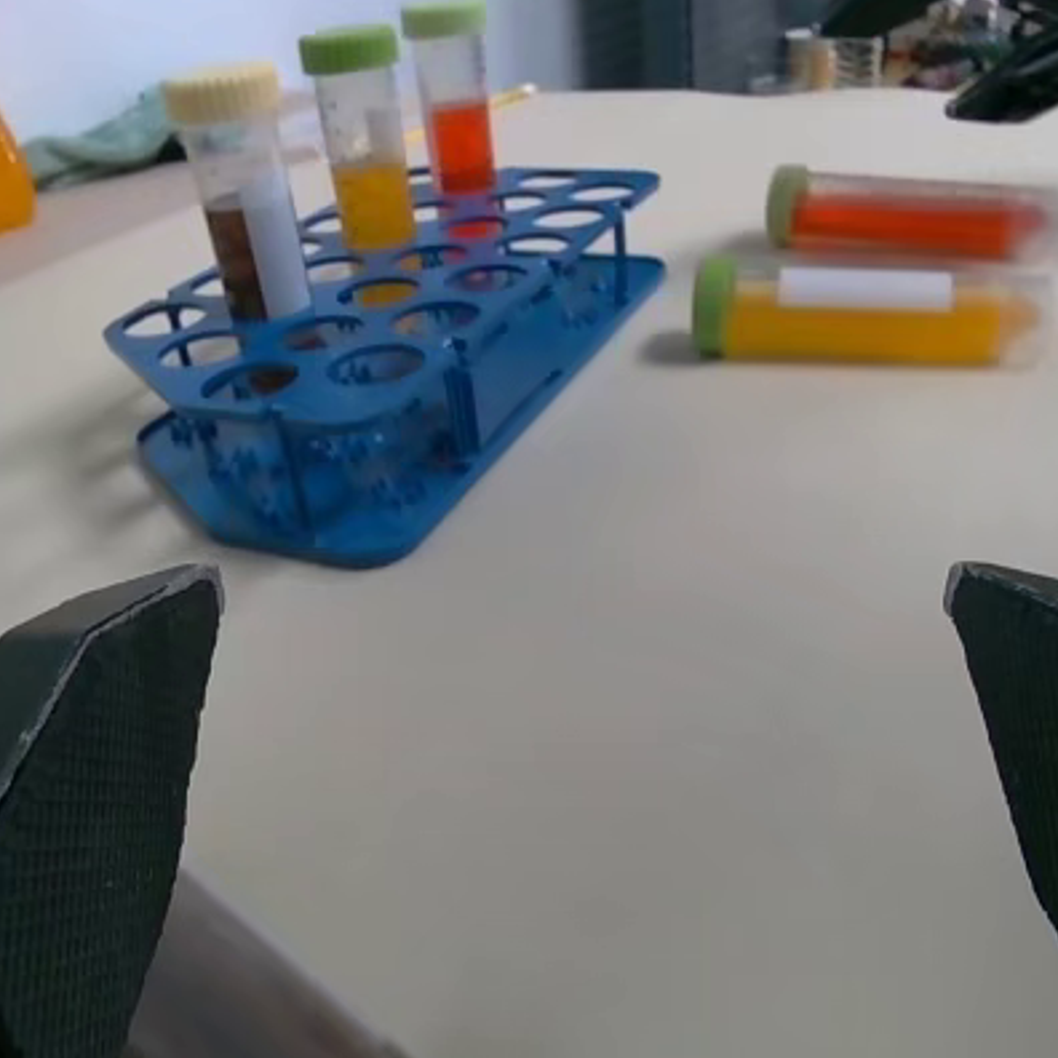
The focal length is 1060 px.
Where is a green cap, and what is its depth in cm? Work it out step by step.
Location: (359, 49)
Edge pixels: (300, 55), (395, 44)
Size in pixels = √((395 − 300)² + (55 − 44)²) = 96 px
True size ≈ 3.3 cm
Depth = focal length × true size / size in pixels = 1060 × 3.3 / 96 = 36.4 cm
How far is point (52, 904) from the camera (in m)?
0.066
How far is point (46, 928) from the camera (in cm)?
6.5
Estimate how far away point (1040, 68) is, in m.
0.381
